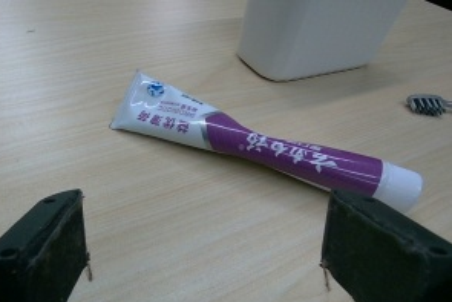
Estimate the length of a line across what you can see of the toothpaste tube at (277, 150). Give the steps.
True span ≈ 19.1 cm
Opposite edges: (124, 99), (417, 197)
Span in pixels = √((417 - 124)² + (197 - 99)²) = 309 px
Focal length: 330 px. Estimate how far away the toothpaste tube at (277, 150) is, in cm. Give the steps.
Depth = focal length · true span / span in pixels = 330 · 19.1 / 309 = 20.4 cm
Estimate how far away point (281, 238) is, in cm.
18.5
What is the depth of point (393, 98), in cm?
31.6
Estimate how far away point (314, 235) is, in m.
0.189
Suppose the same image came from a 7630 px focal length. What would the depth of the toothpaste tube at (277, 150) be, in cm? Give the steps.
Depth = focal length · true span / span in pixels = 7630 · 19.1 / 309 = 471.6 cm
